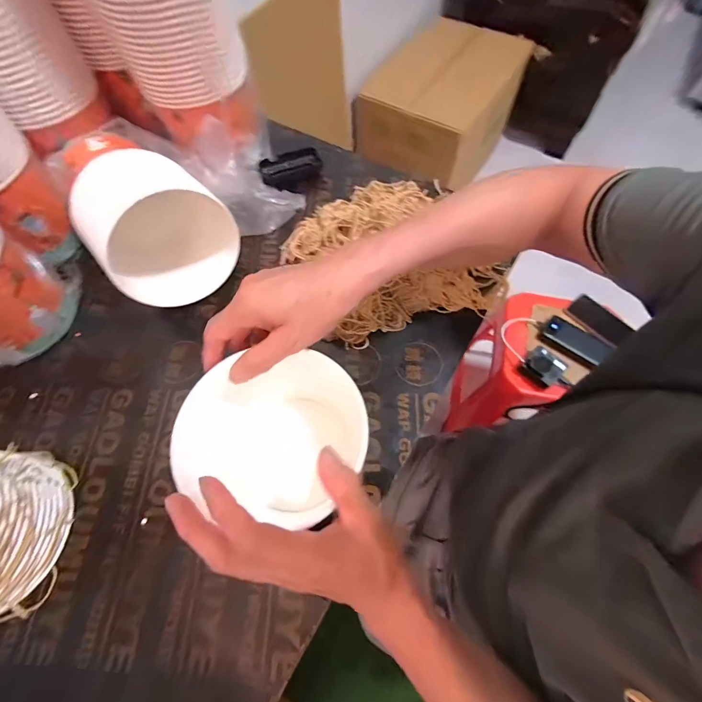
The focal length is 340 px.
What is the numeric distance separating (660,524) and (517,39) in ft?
6.280

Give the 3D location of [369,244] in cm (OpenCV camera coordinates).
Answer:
(1.7, -9.3, 29.4)

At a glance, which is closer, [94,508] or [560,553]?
[560,553]

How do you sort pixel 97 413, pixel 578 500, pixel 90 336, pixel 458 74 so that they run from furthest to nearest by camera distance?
pixel 458 74 > pixel 90 336 > pixel 97 413 > pixel 578 500

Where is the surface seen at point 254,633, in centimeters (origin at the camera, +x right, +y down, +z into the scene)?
(-9.9, 29.0, 34.5)

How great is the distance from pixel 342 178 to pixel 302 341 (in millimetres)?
436

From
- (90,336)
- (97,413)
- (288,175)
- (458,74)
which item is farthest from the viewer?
(458,74)

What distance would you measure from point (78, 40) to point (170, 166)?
0.912ft

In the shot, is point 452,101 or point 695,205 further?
point 452,101

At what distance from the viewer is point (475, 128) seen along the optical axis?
5.090 ft

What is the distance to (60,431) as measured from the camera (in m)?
0.433

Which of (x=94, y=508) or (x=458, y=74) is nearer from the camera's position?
(x=94, y=508)

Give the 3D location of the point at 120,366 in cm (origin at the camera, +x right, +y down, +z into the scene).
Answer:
(-32.0, 2.2, 46.7)

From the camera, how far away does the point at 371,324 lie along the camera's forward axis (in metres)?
0.432

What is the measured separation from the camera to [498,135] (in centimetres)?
155.2

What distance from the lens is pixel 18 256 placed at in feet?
1.462

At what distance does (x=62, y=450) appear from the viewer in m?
0.423

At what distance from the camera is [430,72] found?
4.988 ft

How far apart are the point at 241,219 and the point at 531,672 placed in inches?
26.02

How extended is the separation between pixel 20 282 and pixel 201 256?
223 mm

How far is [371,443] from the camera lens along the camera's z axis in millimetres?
409

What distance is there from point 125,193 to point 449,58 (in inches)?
65.20

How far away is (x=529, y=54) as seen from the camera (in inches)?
56.63
